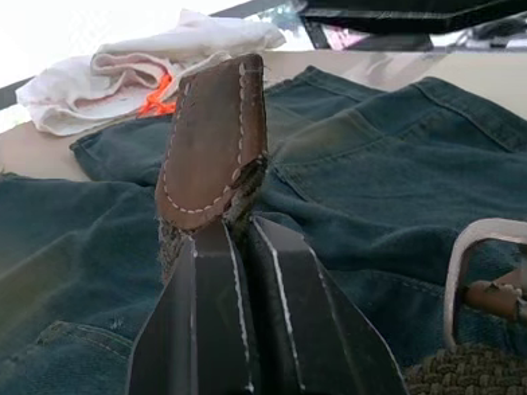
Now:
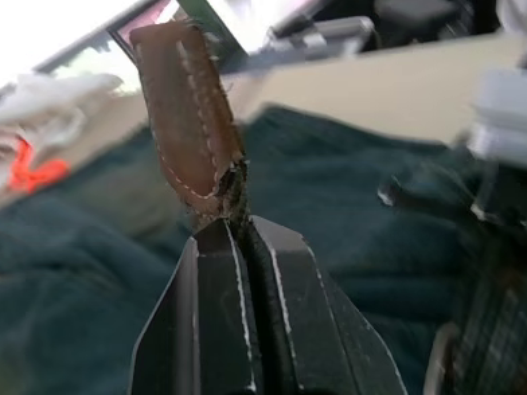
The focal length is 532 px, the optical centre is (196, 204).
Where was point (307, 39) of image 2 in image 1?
[510, 43]
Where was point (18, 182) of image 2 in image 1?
[148, 108]
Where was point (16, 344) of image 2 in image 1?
[78, 244]
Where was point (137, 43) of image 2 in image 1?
moved
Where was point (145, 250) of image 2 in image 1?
hidden
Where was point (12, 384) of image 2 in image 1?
[59, 279]
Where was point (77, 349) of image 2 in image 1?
[129, 264]
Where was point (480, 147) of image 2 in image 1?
out of view
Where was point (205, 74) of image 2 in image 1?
moved
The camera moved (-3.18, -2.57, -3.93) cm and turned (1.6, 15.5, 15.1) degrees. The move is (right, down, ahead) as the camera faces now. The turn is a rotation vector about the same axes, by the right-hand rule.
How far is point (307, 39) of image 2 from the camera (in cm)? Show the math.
Match in image 1: (510, 43)
Lens distortion: too large to triangulate
Estimated depth ≈ 121.9 cm
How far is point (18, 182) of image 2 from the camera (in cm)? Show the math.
Match in image 1: (148, 108)
Lens distortion: small
Without the rotation = (148, 108) rotated by (-1.6, -15.5, -15.1) degrees = (-26, 154)
Shift in x = -26 − 18 = -44 px
Pixels from centre = -26 − 196 = -222 px
Depth = (focal length × move right − pixels from centre × move ahead) / shift = (532 × (-3.18) − (-222) × (-3.93)) / (-44) = (-1691.76 − 872.46) / (-44) = -2564.22 / (-44) = 58.3 cm
